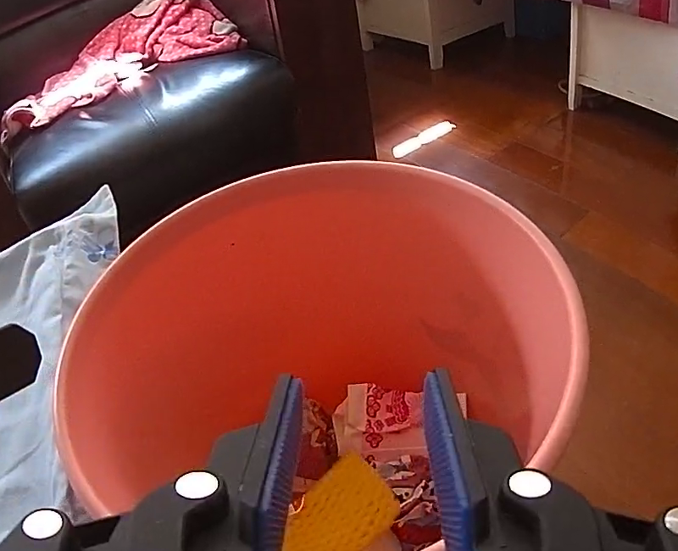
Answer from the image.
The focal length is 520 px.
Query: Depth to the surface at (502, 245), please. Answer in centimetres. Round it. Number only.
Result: 24
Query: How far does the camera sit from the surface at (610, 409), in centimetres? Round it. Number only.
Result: 66
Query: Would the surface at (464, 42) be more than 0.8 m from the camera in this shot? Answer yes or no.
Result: Yes
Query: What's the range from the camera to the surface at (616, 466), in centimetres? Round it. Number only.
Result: 60
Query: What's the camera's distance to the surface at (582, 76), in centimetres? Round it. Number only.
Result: 122
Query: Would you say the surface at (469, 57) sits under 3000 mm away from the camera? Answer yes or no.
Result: Yes
